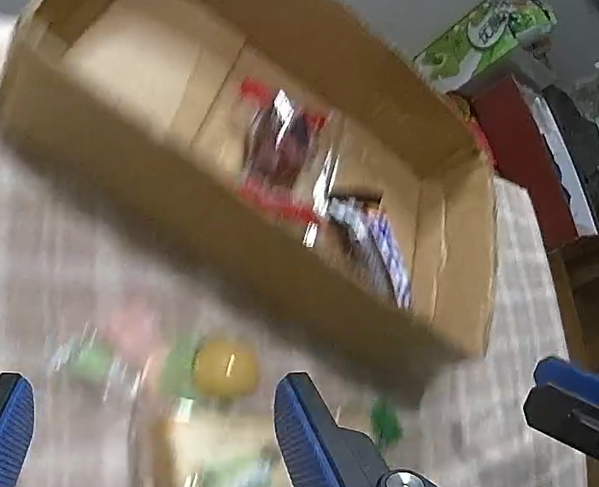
<question>So how far away from us is the spot at (142, 366) in this picture (m)?</question>
<answer>0.201</answer>
<question>So how far away from us is the spot at (38, 360) in this picture (m)?</question>
<answer>0.174</answer>
<question>So how far away from us is the spot at (460, 63) in this picture (m)?</question>
<answer>0.908</answer>
<question>So how far away from us is the spot at (114, 480) in this picture (m)?</question>
<answer>0.177</answer>
<question>So how far away from us is the spot at (402, 431) in this picture (m)?</question>
<answer>0.281</answer>
<question>So how far away from us is the spot at (511, 190) in this picture (m)?</question>
<answer>0.505</answer>
<question>Give the depth of the spot at (268, 332) relative to the camera. Measure in m.</question>
<answer>0.249</answer>
